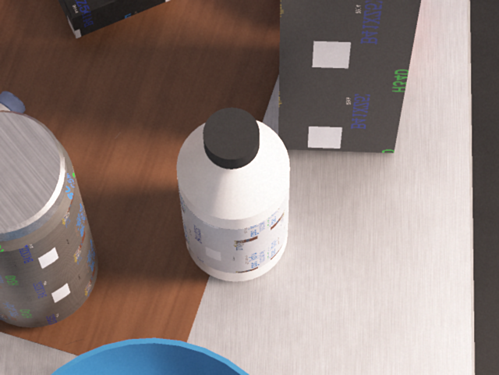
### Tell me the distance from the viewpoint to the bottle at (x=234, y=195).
approx. 34.1 inches

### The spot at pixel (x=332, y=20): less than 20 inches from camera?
no

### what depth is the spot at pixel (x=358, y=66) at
approx. 35.2 inches

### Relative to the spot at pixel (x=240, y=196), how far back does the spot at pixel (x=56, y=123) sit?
approx. 5.6 inches

